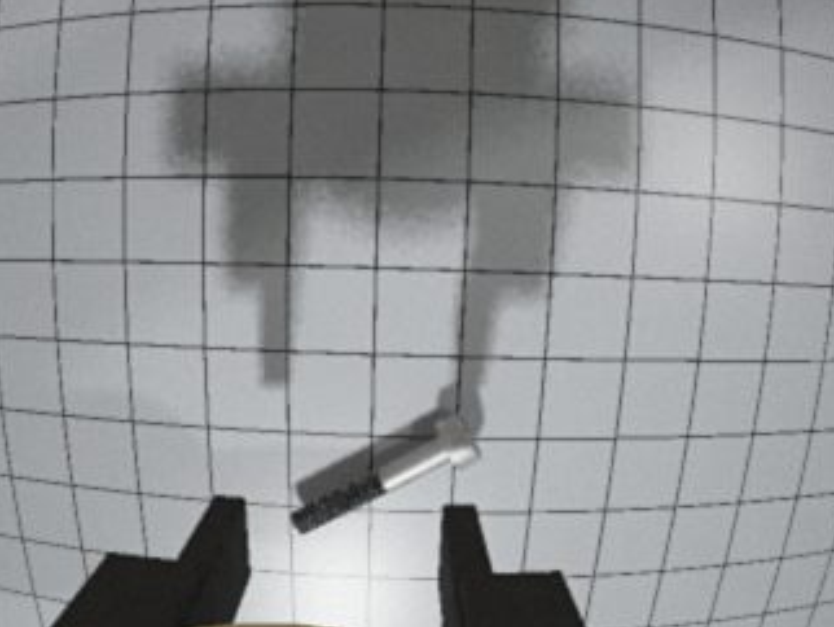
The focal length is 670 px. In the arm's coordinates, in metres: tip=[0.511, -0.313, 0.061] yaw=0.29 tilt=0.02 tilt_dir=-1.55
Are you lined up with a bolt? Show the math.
Bolt: pixel (394, 475)
Where the gripper would land: (354, 467)
Gap right in the picture: about 0.011 m
Gap up in the picture: about 0.003 m
Picture right, in the arm's axes = (cos(yaw), sin(yaw)) = (cos(0.29), sin(0.29)) = (0.958, 0.286)
Picture up, in the arm's axes = (-sin(yaw), cos(yaw)) = (-0.286, 0.958)
Move = gap right * picture right + gap up * picture up = 0.011 * (0.958, 0.286) + 0.003 * (-0.286, 0.958) = (0.010, 0.006) m
Goal = tip + move = (0.511, -0.313) + (0.010, 0.006) = (0.521, -0.307) m
Length of the move = sqrt(0.010^2 + 0.006^2) = 0.012 m
Lined up (within 0.02 m)? 0.012 < 0.02, so yes
